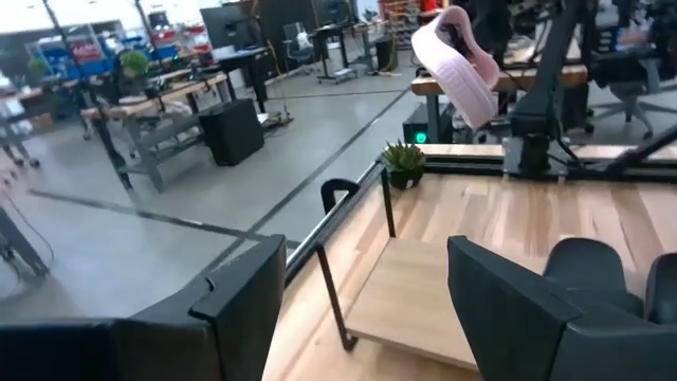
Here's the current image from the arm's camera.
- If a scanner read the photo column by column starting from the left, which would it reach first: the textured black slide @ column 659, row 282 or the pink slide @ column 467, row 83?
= the pink slide
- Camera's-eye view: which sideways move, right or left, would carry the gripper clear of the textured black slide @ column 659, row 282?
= left
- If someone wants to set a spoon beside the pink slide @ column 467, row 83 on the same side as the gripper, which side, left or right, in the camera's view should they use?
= left
